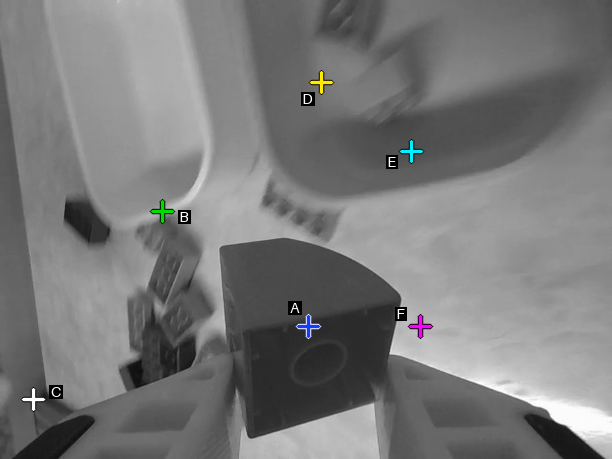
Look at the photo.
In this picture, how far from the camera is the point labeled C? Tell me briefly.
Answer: 65.5 cm from the camera.
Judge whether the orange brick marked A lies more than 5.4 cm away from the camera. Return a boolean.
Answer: True
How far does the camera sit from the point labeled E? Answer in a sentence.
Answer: I'd estimate 23.1 cm.
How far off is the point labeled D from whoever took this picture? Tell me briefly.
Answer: 25.2 cm or so.
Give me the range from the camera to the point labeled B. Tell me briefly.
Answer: 27.4 cm.
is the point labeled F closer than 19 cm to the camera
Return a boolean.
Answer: False
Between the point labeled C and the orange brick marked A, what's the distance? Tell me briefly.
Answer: Straight line: 80.0 cm.
